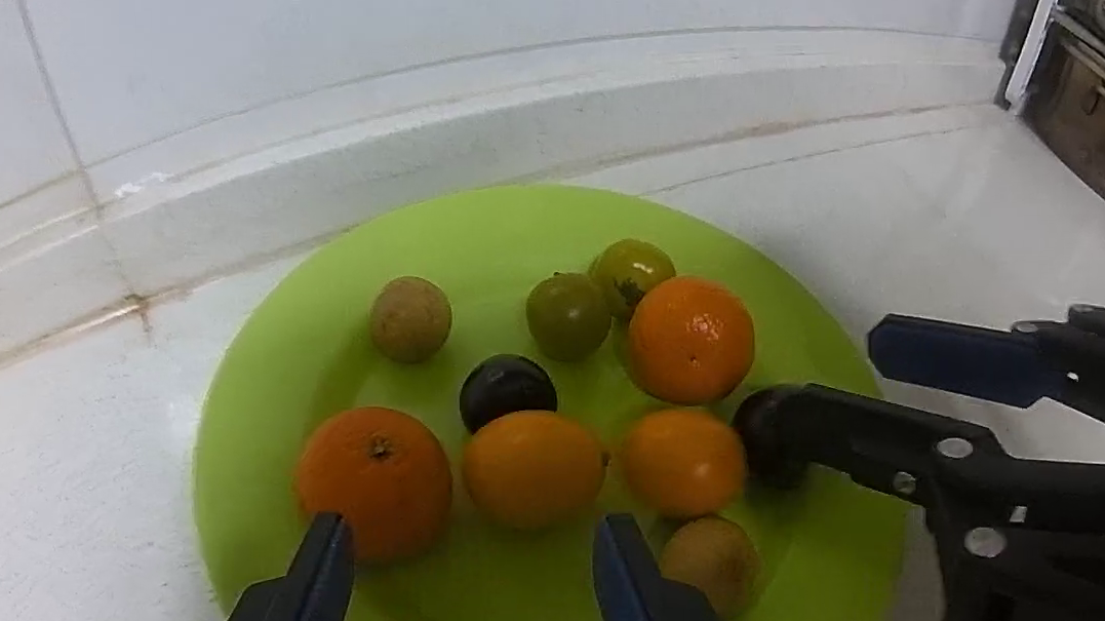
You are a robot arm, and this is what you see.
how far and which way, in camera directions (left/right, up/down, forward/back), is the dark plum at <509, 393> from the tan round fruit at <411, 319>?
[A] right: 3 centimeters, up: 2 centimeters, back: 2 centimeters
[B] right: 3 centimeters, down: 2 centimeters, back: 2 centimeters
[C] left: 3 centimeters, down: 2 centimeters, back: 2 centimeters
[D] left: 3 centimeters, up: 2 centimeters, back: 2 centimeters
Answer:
B
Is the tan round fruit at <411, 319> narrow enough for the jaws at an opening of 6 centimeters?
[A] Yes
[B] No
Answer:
A
